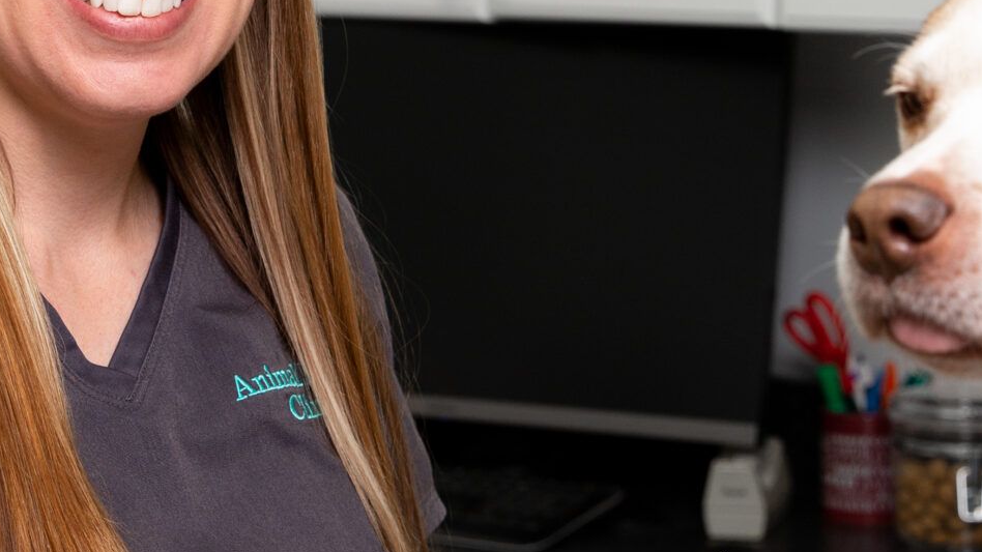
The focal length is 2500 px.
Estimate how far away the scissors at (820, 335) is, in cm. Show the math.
Opposite edges: (790, 307), (843, 372)
Real span parallel to the image plane: about 9.0 cm
Apparent span = sqrt((843 - 790)^2 + (372 - 307)^2) = 84 px
Distance = focal length * real span / apparent span = 2500 * 9.0 / 84 = 267.9 cm
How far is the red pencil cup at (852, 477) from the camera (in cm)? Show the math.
Opposite edges: (857, 412), (857, 528)
Real span parallel to the image plane: about 12.2 cm
Apparent span = 528 - 412 = 116 px
Distance = focal length * real span / apparent span = 2500 * 12.2 / 116 = 262.9 cm
